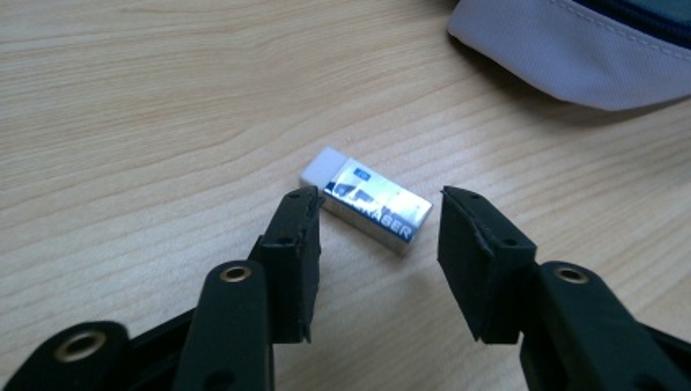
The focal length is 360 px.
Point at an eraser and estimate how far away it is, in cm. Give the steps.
Position in the image: (377, 207)
Opposite edges: (309, 167), (418, 230)
Span in pixels = sqrt((418 - 309)^2 + (230 - 167)^2) = 126 px
True span: about 4.2 cm
Depth = focal length * true span / span in pixels = 360 * 4.2 / 126 = 12.0 cm
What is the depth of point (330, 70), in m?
0.163
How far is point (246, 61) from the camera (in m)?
0.162
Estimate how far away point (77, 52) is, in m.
0.155
